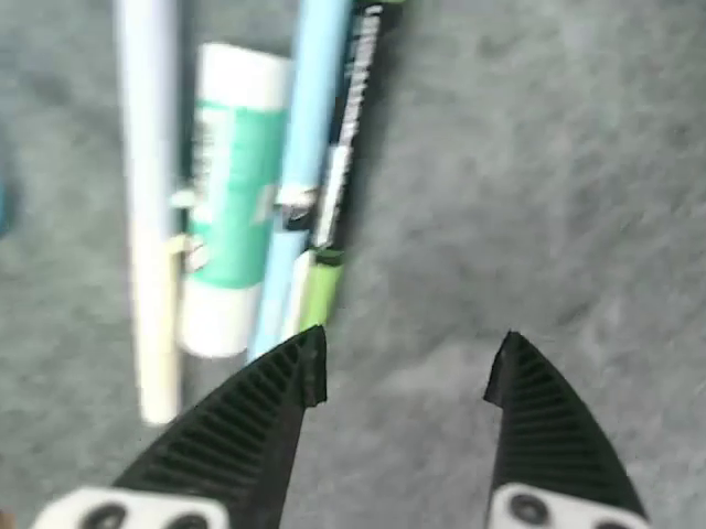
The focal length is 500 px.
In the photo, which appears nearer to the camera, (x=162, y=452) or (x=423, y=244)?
(x=162, y=452)

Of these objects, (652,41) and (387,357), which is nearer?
(652,41)

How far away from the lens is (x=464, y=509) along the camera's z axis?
0.196 m

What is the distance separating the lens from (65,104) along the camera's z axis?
13.2 cm

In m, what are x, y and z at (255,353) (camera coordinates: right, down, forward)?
(-0.033, 0.027, 0.151)

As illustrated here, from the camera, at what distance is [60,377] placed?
0.541 ft

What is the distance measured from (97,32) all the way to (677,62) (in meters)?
0.154

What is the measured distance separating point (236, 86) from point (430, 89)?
0.051 m

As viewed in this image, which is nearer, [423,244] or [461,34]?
[461,34]

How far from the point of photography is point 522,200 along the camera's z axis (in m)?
0.148

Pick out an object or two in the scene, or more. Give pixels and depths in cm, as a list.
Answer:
- pens (316, 122): 12.4 cm

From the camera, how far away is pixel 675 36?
0.134 m

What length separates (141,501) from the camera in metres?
0.072

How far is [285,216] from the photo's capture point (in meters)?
0.132

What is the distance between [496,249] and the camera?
0.506 feet

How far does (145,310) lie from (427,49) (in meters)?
0.108

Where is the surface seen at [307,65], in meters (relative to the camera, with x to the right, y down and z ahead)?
(-0.013, -0.048, 0.119)

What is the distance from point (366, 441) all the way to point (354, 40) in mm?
132
